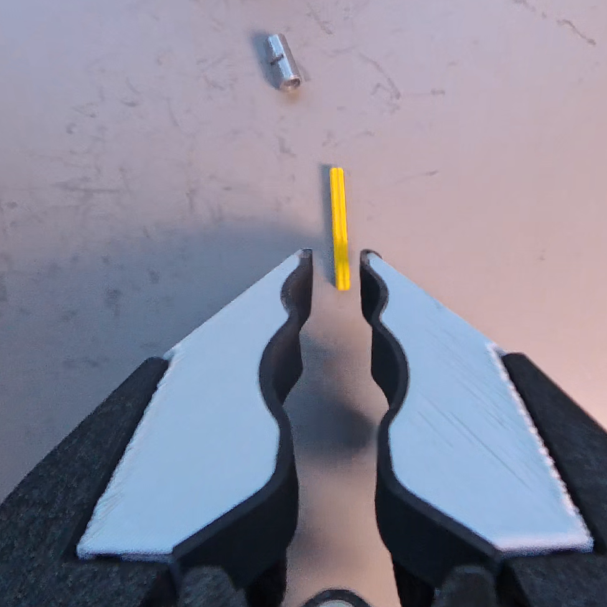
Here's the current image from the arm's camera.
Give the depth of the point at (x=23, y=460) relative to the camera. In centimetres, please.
15.7 centimeters

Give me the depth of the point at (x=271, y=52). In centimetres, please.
16.6 centimeters

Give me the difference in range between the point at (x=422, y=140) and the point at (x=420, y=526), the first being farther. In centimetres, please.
9.8 centimeters

